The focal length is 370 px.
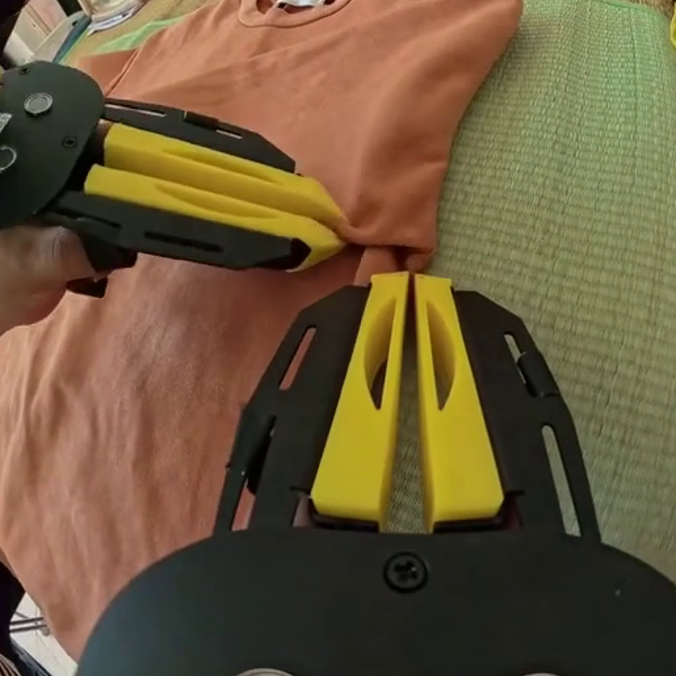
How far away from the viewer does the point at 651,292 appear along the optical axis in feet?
0.484

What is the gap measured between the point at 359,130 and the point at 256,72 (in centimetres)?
16.8

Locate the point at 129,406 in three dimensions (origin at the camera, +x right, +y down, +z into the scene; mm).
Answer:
(-154, 52, 253)

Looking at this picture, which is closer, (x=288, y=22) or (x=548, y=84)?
(x=548, y=84)

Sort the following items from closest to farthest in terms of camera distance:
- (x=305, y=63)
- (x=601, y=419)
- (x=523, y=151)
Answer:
(x=601, y=419), (x=523, y=151), (x=305, y=63)

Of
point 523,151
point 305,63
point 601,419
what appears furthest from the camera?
point 305,63

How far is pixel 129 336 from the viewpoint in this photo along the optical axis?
0.888 feet

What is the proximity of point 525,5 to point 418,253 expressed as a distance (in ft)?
0.994

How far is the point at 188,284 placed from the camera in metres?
0.259

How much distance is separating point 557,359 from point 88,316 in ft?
1.177

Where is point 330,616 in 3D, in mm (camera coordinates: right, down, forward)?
(-3, 40, 46)

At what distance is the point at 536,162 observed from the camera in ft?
0.620

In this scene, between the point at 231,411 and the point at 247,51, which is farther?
the point at 247,51

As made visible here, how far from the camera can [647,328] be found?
14.5 centimetres

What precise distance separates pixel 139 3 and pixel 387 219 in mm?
1048

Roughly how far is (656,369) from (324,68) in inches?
13.20

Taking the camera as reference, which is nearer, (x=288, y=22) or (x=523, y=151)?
(x=523, y=151)

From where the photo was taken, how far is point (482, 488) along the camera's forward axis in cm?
6.3

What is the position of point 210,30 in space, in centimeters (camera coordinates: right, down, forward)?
(-20.1, -41.1, 39.1)

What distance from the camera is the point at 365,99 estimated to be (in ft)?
0.787

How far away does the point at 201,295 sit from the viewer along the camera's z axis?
252 mm

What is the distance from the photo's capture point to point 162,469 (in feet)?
0.749

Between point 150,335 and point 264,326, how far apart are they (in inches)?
4.03
